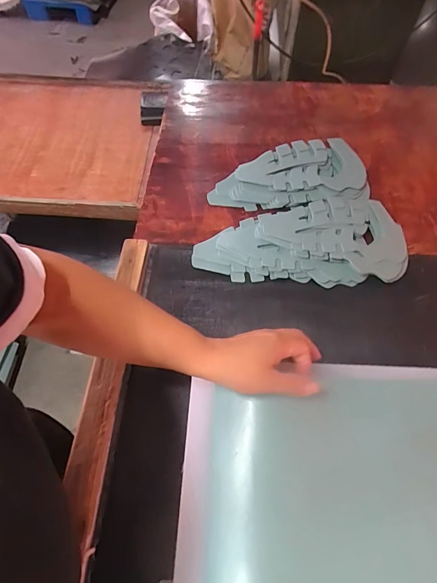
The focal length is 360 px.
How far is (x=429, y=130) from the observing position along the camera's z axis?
2.051 ft

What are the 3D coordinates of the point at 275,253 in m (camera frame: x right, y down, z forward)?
(0.077, -0.051, 0.480)

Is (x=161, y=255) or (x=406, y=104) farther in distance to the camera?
(x=406, y=104)

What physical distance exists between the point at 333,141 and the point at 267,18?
173.1 centimetres

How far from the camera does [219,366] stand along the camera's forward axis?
338 mm

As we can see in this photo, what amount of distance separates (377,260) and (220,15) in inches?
90.43

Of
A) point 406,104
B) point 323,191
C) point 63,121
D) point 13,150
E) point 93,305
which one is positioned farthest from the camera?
point 63,121

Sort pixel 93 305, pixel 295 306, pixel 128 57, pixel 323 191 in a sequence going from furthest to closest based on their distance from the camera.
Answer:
pixel 128 57 > pixel 323 191 > pixel 295 306 > pixel 93 305

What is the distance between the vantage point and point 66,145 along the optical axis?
95.5 cm

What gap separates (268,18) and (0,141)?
1.62 m

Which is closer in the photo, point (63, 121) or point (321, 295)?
point (321, 295)

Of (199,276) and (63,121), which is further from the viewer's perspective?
(63,121)

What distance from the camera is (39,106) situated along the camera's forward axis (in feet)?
3.46

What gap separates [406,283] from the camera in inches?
18.09

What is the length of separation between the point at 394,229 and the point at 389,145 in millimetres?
190

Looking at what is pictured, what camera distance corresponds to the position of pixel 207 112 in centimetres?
68.2

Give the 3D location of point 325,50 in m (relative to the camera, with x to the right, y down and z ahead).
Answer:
(0.456, -1.028, 1.516)

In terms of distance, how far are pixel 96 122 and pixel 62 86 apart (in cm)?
19.9

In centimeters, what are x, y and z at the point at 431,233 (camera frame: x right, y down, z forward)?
(30.7, -8.4, 51.4)

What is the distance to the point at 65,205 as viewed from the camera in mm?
827

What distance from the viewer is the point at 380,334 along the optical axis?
439 millimetres

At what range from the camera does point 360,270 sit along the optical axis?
18.06 inches

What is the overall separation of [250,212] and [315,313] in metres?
0.19
